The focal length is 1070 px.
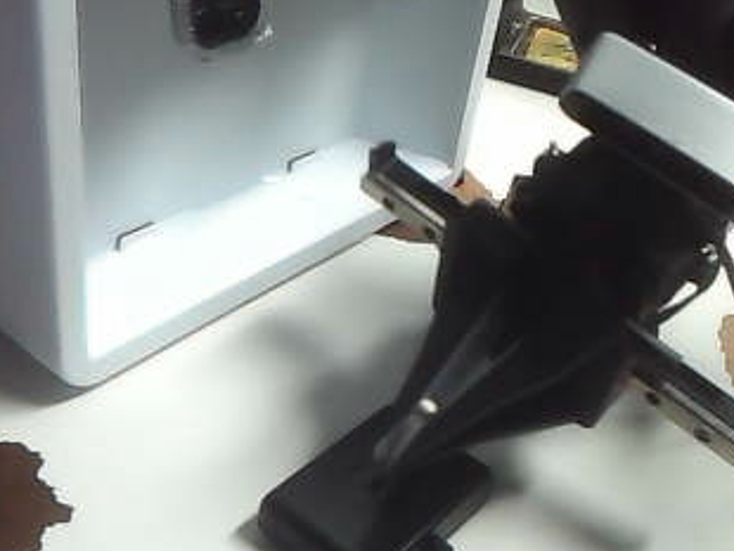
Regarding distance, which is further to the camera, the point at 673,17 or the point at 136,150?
the point at 136,150

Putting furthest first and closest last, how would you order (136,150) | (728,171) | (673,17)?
(136,150), (673,17), (728,171)

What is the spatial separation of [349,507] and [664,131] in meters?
0.161

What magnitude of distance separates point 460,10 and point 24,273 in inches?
9.00

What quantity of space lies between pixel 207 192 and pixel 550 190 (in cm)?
17.7

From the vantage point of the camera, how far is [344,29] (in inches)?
18.90

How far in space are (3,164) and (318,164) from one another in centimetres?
17.9

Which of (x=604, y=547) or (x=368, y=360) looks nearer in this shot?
(x=604, y=547)

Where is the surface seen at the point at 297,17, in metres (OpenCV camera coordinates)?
(-0.028, -0.105, 0.450)

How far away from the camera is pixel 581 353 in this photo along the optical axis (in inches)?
13.69

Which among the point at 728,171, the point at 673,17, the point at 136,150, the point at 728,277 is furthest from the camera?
the point at 728,277

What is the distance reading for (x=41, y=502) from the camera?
0.384 meters

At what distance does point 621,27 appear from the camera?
38.0 centimetres

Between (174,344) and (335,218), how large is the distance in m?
0.098

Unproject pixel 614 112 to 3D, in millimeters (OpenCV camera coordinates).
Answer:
(76, -50, 333)

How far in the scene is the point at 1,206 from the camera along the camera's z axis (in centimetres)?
39.3

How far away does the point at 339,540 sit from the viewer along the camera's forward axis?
354 millimetres

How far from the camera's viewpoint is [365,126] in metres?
0.543

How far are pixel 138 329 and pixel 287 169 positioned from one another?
0.125 metres

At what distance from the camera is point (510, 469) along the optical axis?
415 millimetres

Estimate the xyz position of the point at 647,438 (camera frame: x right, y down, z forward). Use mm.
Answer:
(116, 67, 435)

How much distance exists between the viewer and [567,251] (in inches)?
14.13
